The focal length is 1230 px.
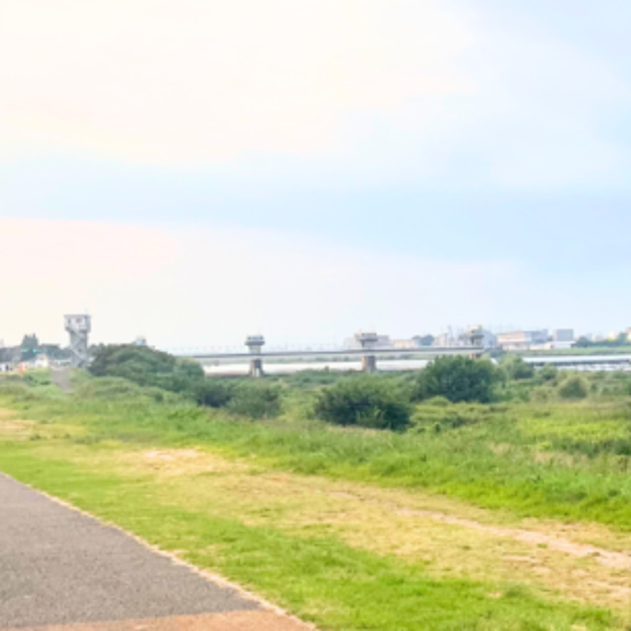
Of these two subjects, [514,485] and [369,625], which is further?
[514,485]

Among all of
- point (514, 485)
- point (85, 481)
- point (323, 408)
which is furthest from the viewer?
point (323, 408)

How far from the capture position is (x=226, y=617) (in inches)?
404

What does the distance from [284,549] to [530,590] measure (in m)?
3.53

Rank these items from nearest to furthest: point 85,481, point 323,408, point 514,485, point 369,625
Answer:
point 369,625 < point 514,485 < point 85,481 < point 323,408

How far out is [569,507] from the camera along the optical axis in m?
17.3

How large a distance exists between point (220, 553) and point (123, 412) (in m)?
37.1

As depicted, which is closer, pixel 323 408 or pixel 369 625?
pixel 369 625

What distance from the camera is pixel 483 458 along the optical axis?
79.7 feet

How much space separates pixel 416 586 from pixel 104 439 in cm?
2483

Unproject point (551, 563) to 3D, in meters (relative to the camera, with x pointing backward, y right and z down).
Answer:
(-13.19, 2.58, 2.72)

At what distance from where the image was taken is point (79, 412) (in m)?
50.8

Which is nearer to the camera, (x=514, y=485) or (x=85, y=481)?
(x=514, y=485)

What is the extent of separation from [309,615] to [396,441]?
1970 cm

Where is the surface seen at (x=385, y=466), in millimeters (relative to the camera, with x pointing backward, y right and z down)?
(-23459, 1345, 2898)

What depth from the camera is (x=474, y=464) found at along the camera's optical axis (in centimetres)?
2261

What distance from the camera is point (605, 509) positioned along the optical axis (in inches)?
662

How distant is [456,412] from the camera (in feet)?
192

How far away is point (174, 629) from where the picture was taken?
32.3 feet

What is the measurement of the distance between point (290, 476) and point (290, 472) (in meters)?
0.77

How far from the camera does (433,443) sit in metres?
29.6

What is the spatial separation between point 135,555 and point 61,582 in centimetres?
171

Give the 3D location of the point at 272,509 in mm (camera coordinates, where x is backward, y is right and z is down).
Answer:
(-18409, -654, 2924)
